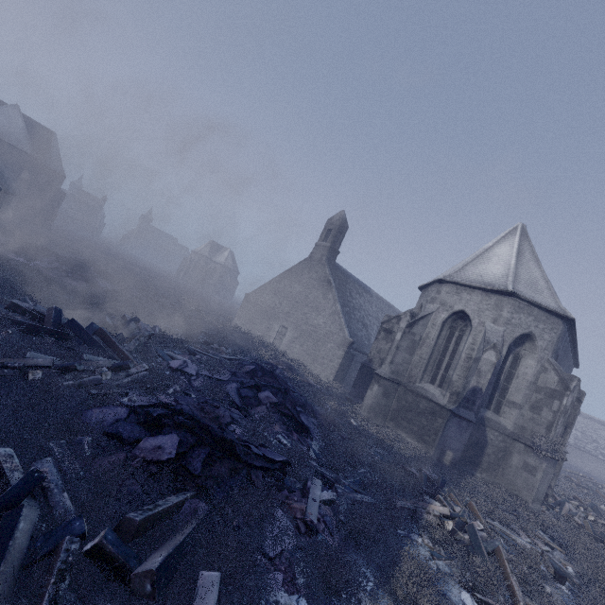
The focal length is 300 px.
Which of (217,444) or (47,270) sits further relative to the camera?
(47,270)

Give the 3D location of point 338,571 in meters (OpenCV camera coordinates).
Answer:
(0.46, 3.42, 3.84)

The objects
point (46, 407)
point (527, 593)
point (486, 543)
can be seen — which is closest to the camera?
point (46, 407)

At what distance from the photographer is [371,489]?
695 cm

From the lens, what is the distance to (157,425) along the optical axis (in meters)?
4.86

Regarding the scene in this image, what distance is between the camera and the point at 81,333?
7.40 metres

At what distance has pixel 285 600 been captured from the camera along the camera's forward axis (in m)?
3.45

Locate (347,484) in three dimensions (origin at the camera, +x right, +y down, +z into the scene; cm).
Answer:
(99, 401, 667)

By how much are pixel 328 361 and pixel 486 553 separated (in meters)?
14.8

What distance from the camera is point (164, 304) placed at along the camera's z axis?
19547mm

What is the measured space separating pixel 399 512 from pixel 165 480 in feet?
15.8

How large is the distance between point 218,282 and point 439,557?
7325 cm

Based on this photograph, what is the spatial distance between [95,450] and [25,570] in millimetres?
1740

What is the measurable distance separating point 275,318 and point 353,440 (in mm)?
17419

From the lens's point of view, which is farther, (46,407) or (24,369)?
(24,369)

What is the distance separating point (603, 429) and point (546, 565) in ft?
215

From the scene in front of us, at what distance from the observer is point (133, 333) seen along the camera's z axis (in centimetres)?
965

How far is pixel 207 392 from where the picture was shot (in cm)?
823

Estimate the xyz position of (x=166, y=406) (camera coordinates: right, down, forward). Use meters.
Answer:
(-2.71, 2.07, 6.04)

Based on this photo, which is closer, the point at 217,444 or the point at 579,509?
the point at 217,444

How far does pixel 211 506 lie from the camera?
4137 millimetres

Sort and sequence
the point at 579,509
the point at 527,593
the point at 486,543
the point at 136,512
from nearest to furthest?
1. the point at 136,512
2. the point at 527,593
3. the point at 486,543
4. the point at 579,509

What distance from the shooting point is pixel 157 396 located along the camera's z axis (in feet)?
21.5
